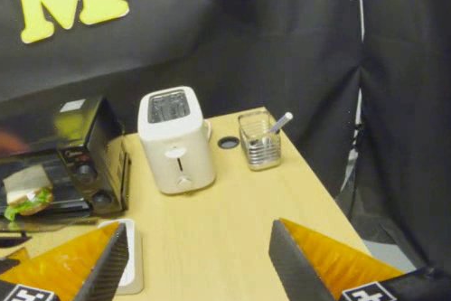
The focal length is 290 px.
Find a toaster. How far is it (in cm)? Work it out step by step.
Position in the image: (173, 139)
Edges: (143, 150), (209, 131)
Size in the image = sqrt((209 - 143)**2 + (150 - 131)**2) = 69 px
True size ~ 11.9 cm
Depth = focal length * true size / size in the image = 290 * 11.9 / 69 = 50.0 cm
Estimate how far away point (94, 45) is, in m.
0.818
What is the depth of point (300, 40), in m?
0.828
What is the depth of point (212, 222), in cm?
45.5
